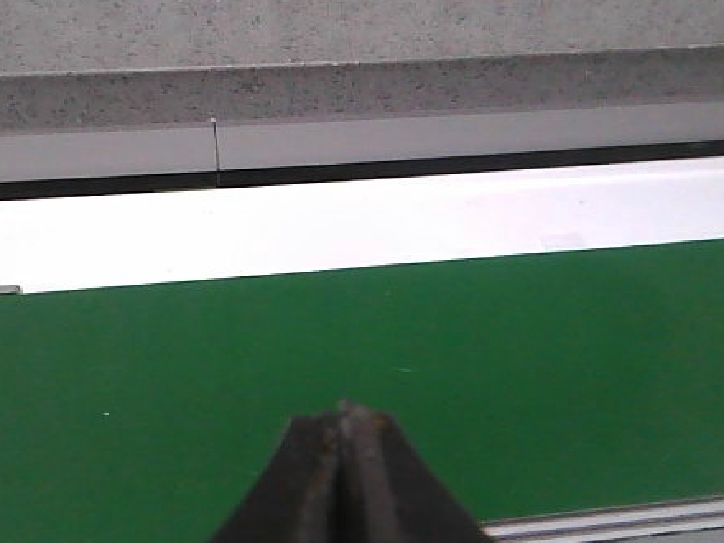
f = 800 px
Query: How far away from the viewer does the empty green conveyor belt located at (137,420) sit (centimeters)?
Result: Approx. 34.0 cm
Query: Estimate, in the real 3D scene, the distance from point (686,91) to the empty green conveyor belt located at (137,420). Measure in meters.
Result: Approx. 0.477 m
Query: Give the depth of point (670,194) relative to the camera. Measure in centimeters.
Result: Approx. 60.9 cm
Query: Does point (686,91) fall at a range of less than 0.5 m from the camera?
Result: No
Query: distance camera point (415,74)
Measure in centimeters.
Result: Approx. 56.0 cm
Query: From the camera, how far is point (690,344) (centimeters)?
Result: Approx. 39.7 cm
